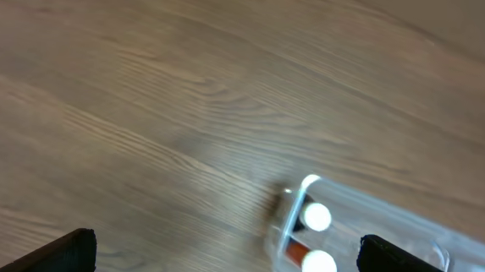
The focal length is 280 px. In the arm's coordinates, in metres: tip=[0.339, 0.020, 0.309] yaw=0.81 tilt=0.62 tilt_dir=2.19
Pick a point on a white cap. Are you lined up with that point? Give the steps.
White cap: at (320, 269)
Spot straight below the gripper: (195, 201)
Error right in the image ≈ 0.124 m
Error up in the image ≈ -0.060 m
Image right, in the arm's axes = (cos(yaw), sin(yaw)) = (cos(0.81), sin(0.81)) = (0.689, 0.724)
Image up, in the arm's axes = (-sin(yaw), cos(yaw)) = (-0.724, 0.689)
Move = error right × image right + error up × image up = 0.124 × (0.689, 0.724) + (-0.060) × (-0.724, 0.689) = (0.129, 0.048) m
Target = tip + move = (0.339, 0.020) + (0.129, 0.048) = (0.468, 0.068) m
Length of the move = √(0.129² + 0.048²) = 0.138 m
Lined up (within 0.02 m)? 0.138 ≥ 0.02, so no
